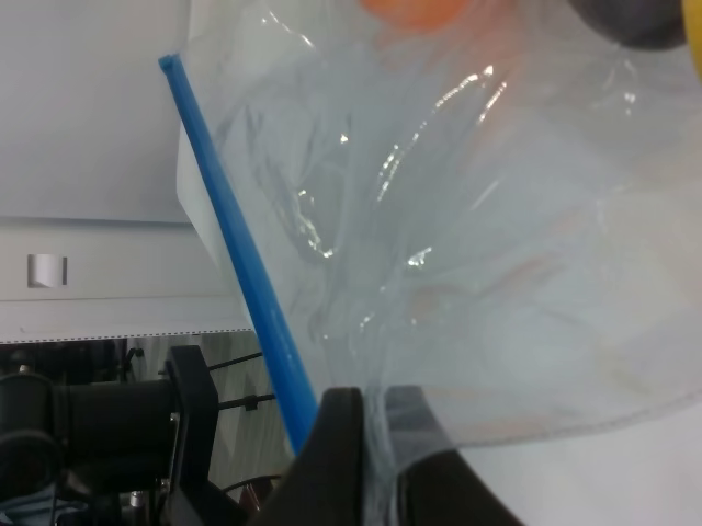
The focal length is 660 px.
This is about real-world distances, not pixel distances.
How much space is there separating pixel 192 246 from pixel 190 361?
3.671 ft

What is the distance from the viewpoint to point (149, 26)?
89.1 cm

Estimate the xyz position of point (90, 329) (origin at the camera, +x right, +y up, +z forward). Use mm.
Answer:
(-696, -166, 1792)

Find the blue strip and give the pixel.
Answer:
(236, 252)

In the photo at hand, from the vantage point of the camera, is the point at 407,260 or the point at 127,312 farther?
the point at 127,312

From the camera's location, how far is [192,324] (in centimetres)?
187.5

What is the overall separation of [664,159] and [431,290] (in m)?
0.126

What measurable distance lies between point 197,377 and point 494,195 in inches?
15.68

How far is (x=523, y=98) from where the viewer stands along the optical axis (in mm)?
329

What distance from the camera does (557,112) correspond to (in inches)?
12.51

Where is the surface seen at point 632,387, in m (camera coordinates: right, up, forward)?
(0.110, -0.047, 0.260)

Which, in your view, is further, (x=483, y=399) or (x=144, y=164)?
(x=144, y=164)

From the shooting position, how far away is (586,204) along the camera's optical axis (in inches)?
11.89

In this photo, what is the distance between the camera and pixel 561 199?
12.22 inches

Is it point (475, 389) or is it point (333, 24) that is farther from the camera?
point (333, 24)

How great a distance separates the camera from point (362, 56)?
42.9 centimetres

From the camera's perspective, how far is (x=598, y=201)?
299 mm

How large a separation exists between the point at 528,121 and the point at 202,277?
155.4cm
